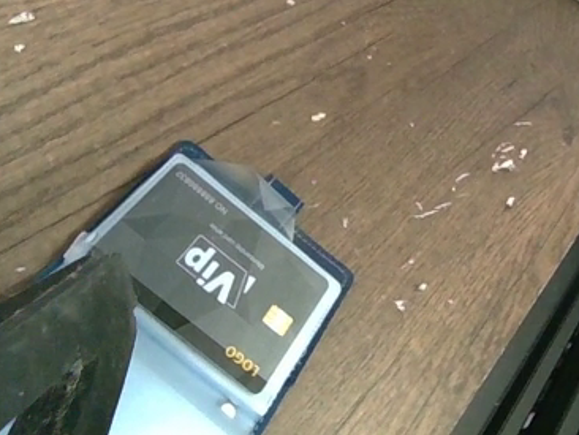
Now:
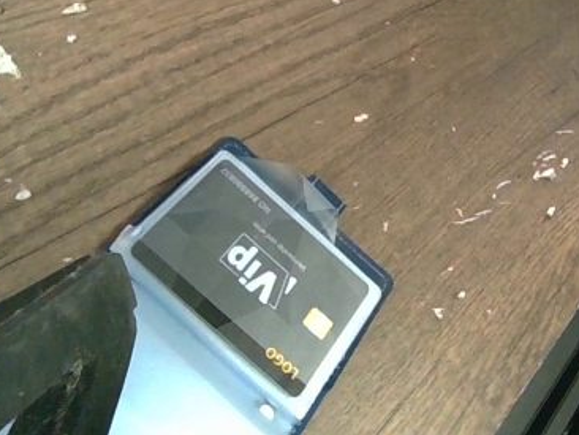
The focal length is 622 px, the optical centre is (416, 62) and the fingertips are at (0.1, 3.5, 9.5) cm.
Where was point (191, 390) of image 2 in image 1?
[151, 392]
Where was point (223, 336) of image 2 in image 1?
[182, 337]
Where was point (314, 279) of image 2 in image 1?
[272, 277]
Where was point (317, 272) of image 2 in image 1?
[275, 270]
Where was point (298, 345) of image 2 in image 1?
[258, 343]
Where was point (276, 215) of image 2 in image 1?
[233, 216]
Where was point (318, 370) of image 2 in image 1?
[279, 367]
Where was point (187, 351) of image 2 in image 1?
[145, 354]
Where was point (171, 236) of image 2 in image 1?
[126, 241]
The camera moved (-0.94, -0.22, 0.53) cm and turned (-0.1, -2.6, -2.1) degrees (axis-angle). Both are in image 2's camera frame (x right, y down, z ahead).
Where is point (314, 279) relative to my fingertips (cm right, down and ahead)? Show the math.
In image 1: (272, 277)
Lens distortion: small
Without the rotation = (272, 277) rotated by (0.1, 2.6, 2.1) degrees = (294, 269)
Shift in x = 294 − 314 = -20 px
Pixels from centre = 294 − 416 = -122 px
Depth = (focal length × move right − pixels from centre × move ahead) / shift = (622 × (-0.94) − (-122) × 0.53) / (-20) = (-584.68 − (-64.66)) / (-20) = -520.02 / (-20) = 26.0 cm
Right of the camera = (x − centre x) × depth / focal length = (314 − 416) × 26.0 / 622 = -4.3 cm
Down from the camera = (y − centre y) × depth / focal length = (279 − 62) × 26.0 / 622 = 9.1 cm
From the fingertips = (right, down, depth) − fingertips = (-4.3, 9.1, 26.0) − (0.1, 3.5, 9.5) = (-4.4, 5.6, 16.5) cm
Between the fingers? no
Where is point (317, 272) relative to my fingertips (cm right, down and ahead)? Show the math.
In image 1: (275, 270)
Lens distortion: small
Without the rotation = (275, 270) rotated by (0.1, 2.6, 2.1) degrees = (297, 262)
Shift in x = 297 − 317 = -20 px
Pixels from centre = 297 − 416 = -119 px
Depth = (focal length × move right − pixels from centre × move ahead) / shift = (622 × (-0.94) − (-119) × 0.53) / (-20) = (-584.68 − (-63.07)) / (-20) = -521.61 / (-20) = 26.1 cm
Right of the camera = (x − centre x) × depth / focal length = (317 − 416) × 26.1 / 622 = -4.2 cm
Down from the camera = (y − centre y) × depth / focal length = (272 − 62) × 26.1 / 622 = 8.8 cm
From the fingertips = (right, down, depth) − fingertips = (-4.2, 8.8, 26.1) − (0.1, 3.5, 9.5) = (-4.3, 5.3, 16.6) cm
Between the fingers? no
